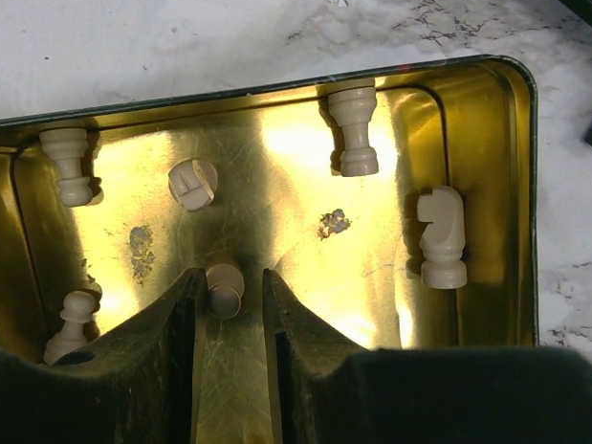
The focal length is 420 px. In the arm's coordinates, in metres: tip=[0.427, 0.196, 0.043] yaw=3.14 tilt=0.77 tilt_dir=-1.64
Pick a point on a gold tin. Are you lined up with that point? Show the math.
Gold tin: pixel (30, 249)
Spot straight below the gripper: (233, 272)
Gap right in the image ~ -0.076 m
Gap up in the image ~ 0.010 m
Image right, in the arm's axes = (cos(yaw), sin(yaw)) = (cos(3.14), sin(3.14)) = (-1.000, 0.002)
Image up, in the arm's axes = (-sin(yaw), cos(yaw)) = (-0.002, -1.000)
Move = gap right * image right + gap up * image up = -0.076 * (-1.000, 0.002) + 0.010 * (-0.002, -1.000) = (0.076, -0.010) m
Goal = tip + move = (0.427, 0.196) + (0.076, -0.010) = (0.503, 0.186) m
Distance to move = sqrt(0.076**2 + (-0.010)**2) = 0.077 m
Lined up (within 0.02 m)? 0.077 >= 0.02, so no
